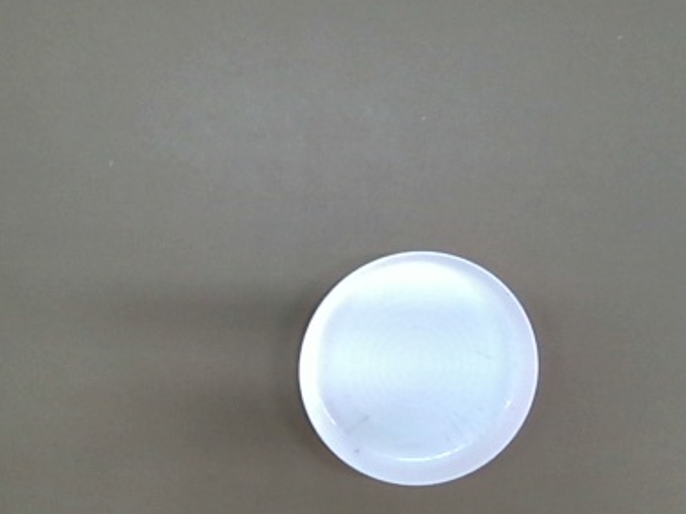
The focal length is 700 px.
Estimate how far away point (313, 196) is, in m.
0.535
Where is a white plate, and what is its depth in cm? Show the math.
Position in the image: (417, 351)
Edge pixels: (299, 368), (537, 368)
Size in the image = 537 − 299 = 238 px
Actual size ≈ 18.6 cm
Distance from the camera = focal length × actual size / size in the image = 700 × 18.6 / 238 = 54.7 cm
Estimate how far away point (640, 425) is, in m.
0.563
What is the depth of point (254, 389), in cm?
55.5
